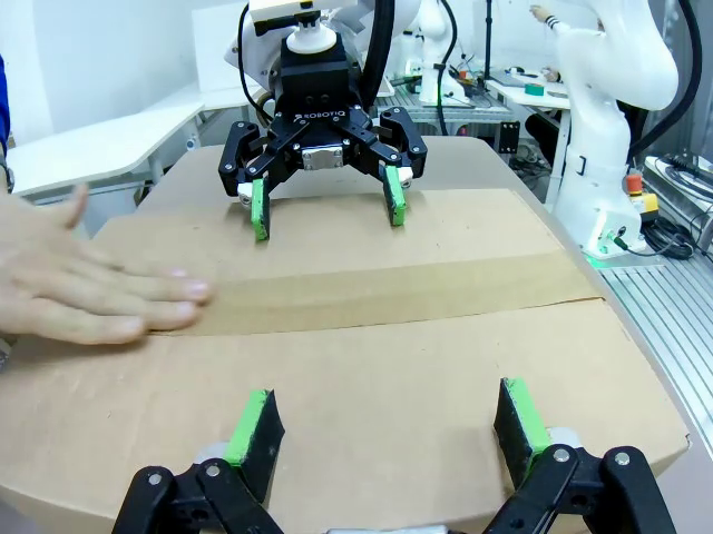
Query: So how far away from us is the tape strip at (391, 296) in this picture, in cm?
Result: Its depth is about 21.9 centimeters.
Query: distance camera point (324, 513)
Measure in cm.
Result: It's roughly 11.6 centimeters from the lens.
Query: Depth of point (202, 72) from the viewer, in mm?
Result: The depth is 1646 millimeters.
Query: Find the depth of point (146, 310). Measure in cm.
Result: Somewhere near 19.8 centimeters.
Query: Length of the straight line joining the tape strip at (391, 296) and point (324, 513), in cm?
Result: It's about 12.6 centimeters.
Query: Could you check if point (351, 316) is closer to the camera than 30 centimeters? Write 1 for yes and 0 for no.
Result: 1
